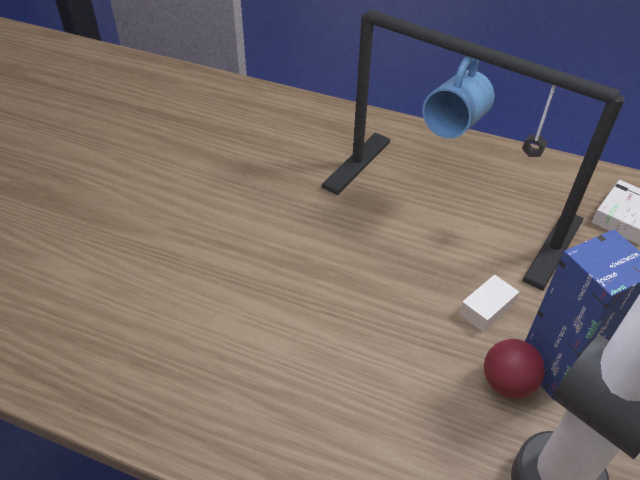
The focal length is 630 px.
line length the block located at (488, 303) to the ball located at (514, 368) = 4.8 in
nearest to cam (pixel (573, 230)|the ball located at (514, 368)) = the ball located at (514, 368)
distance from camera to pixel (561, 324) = 26.5 in
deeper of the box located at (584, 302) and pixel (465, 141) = pixel (465, 141)
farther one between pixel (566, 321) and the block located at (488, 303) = the block located at (488, 303)
